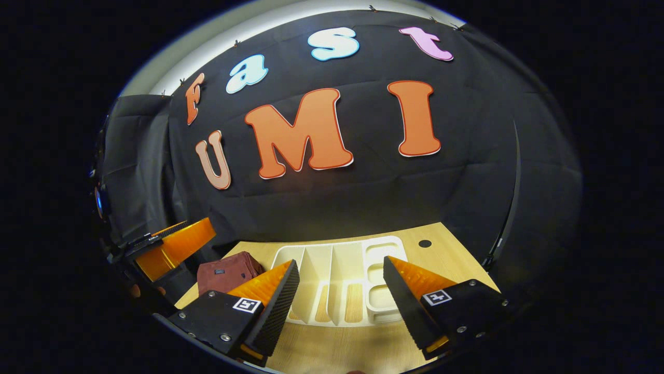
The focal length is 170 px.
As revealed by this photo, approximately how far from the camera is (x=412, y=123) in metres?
0.462

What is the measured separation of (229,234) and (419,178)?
947 millimetres

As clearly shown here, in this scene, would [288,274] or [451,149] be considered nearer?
[288,274]

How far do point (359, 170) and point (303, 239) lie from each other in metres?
0.437

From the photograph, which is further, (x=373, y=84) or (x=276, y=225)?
(x=276, y=225)

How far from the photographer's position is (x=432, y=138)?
18.64 inches

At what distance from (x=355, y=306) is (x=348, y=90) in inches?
29.12

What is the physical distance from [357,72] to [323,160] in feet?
1.243

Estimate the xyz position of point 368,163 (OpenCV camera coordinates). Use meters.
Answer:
(0.119, -0.103, 0.538)

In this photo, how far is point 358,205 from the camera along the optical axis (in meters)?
0.613

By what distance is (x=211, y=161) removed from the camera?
604 mm

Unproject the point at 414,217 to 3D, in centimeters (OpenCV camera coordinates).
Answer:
(33.5, 12.2, 62.3)

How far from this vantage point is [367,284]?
0.287 metres

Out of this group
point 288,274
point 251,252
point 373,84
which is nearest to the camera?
point 288,274

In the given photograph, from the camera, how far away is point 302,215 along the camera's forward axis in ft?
2.183

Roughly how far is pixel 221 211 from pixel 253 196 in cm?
23.8

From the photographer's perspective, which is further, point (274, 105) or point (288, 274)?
point (274, 105)

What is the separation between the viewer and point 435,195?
0.569 m

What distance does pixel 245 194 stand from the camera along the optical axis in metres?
0.649

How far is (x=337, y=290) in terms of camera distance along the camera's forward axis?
41.3 centimetres

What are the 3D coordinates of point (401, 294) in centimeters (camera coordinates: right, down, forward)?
(4.8, 8.2, 8.8)

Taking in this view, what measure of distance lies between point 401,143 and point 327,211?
15.43 inches

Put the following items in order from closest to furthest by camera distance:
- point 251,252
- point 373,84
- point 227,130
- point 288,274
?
point 288,274
point 373,84
point 227,130
point 251,252
